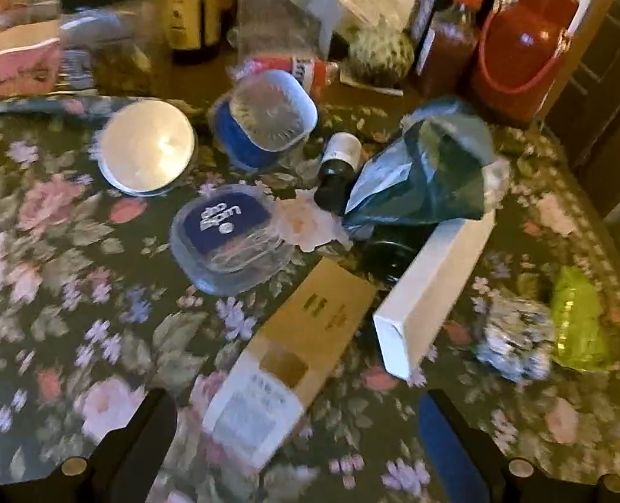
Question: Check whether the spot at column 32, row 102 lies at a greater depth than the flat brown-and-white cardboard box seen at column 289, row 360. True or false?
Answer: True.

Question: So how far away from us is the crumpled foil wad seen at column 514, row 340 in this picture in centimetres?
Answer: 18.4 centimetres.

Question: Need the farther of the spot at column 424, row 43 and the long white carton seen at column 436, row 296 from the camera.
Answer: The spot at column 424, row 43.

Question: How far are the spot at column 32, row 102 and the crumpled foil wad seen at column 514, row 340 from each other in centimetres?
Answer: 38.5 centimetres.

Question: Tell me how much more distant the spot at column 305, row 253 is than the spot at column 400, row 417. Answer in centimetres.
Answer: 5.1 centimetres.

